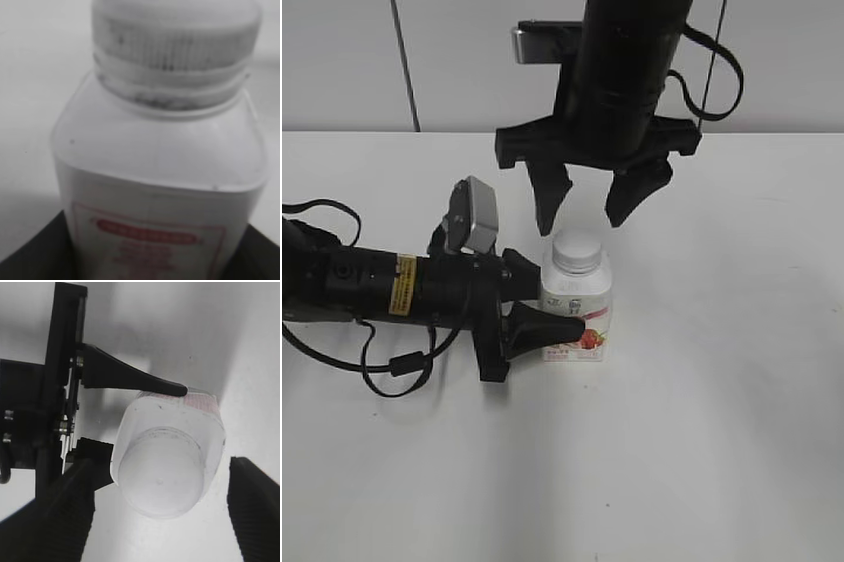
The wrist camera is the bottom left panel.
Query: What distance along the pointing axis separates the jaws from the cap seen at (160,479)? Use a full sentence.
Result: Ignoring sideways offset, the cap seen at (160,479) is ahead of the fingertips along the gripper's axis by 0.009m.
